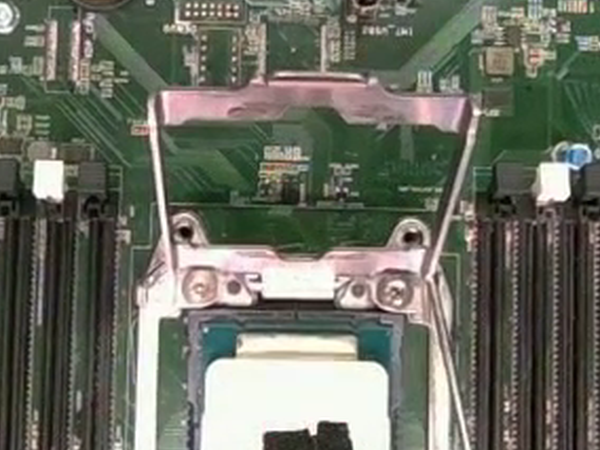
[request] Give the 3D distance separating the cpu cover located at (309, 106) and the spot at (250, 252). Report lengths in centimeters. A rough figure will do. Number only.
[reply] 4
[request] Camera-to-cpu cover located at (309, 106) range in centimeters? A rough figure will do. Number only.
[reply] 20
[request] Can you tell how far the spot at (567, 64) is from the camera in centimeters? A rough figure will do. Number only.
[reply] 21
[request] Need depth of the spot at (250, 252) from the camera. Report lengths in centimeters. A rough figure will do. Number only.
[reply] 20
[request] Using depth, how far is the spot at (495, 292) from the spot at (79, 125) in centimeters? A rough figure will do. Number only.
[reply] 11
